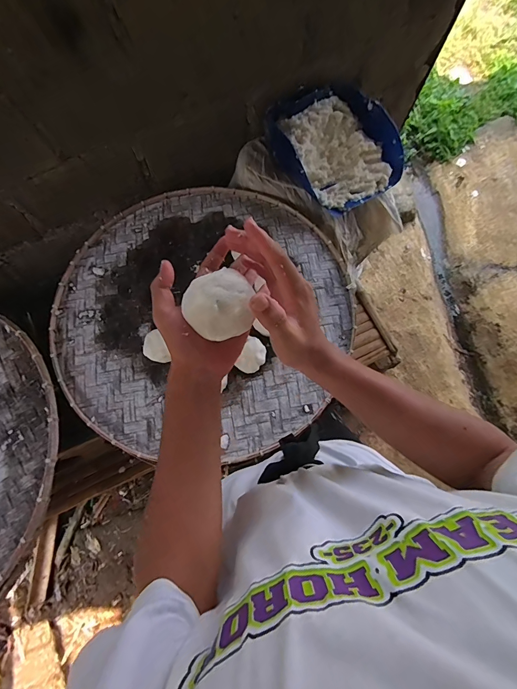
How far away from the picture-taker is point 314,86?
2.826 feet

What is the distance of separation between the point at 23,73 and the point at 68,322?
480mm

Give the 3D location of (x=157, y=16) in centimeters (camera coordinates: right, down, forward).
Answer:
(-18.2, -58.9, 59.4)

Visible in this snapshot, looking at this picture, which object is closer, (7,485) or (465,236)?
(7,485)

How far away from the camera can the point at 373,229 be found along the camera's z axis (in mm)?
1022

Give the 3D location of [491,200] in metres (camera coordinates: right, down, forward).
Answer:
(1.082, -0.674, 1.616)

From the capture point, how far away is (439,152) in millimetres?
1650

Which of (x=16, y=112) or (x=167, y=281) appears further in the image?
(x=16, y=112)

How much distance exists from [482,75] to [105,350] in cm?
234.5

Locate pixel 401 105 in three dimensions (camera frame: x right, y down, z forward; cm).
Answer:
(45.4, -76.7, 109.3)

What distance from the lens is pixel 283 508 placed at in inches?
13.15

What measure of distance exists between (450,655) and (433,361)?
1442mm

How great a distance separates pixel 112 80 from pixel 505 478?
890mm

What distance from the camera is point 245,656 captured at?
0.604 feet

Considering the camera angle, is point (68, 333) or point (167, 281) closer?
point (167, 281)

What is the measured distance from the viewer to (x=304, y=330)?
345mm

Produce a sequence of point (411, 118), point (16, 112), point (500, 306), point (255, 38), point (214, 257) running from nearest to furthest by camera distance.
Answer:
point (214, 257) → point (16, 112) → point (255, 38) → point (500, 306) → point (411, 118)

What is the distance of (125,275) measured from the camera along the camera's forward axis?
844 millimetres

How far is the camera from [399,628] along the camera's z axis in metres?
0.173

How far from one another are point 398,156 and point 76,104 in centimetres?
77.2

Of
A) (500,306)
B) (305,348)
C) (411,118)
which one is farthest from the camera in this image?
(411,118)

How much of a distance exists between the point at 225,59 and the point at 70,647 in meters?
1.754

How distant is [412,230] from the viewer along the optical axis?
1.567 m
